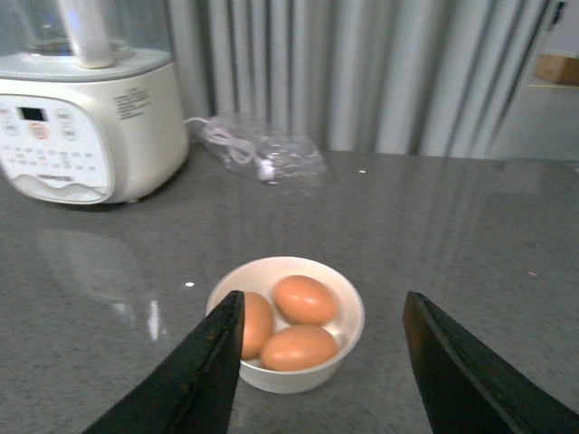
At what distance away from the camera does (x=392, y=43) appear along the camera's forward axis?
58.6 centimetres

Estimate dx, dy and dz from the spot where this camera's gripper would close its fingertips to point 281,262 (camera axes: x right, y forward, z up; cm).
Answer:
(-1.5, 22.5, -1.5)

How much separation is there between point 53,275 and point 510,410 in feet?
1.377

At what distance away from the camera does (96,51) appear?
1.306 ft

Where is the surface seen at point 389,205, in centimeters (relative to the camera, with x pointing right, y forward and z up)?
(14.0, 50.9, 2.2)

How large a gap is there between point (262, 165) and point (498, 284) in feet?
1.136

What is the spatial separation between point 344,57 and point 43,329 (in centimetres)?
55.5

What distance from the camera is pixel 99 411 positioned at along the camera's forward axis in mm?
253

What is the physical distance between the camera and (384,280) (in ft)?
1.233

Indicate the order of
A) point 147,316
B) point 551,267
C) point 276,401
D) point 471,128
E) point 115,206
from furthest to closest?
point 471,128, point 115,206, point 551,267, point 147,316, point 276,401

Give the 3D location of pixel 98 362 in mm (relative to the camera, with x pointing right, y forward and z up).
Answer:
(-154, 286, -113)

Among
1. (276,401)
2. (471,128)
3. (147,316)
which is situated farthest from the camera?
(471,128)

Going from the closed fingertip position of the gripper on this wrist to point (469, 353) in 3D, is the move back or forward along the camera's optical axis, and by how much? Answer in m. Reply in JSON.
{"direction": "back", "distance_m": 0.027}

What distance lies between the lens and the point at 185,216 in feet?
1.539

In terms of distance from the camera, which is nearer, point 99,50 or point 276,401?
point 276,401

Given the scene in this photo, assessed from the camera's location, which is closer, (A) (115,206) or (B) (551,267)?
(B) (551,267)

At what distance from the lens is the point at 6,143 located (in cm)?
41.9

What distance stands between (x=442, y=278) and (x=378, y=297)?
3.19 inches

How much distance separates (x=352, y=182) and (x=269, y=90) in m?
0.222

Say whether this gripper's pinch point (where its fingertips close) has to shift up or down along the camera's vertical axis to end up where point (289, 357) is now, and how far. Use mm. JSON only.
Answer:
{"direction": "down", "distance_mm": 70}

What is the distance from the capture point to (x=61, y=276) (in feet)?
1.215

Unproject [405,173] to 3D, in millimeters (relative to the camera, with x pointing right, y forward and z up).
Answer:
(193, 601, 81)

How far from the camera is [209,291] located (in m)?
0.355

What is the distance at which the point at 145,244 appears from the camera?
417 millimetres

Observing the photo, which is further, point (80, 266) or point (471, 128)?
point (471, 128)

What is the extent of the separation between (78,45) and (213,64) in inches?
10.20

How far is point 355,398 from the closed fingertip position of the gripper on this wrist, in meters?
0.201
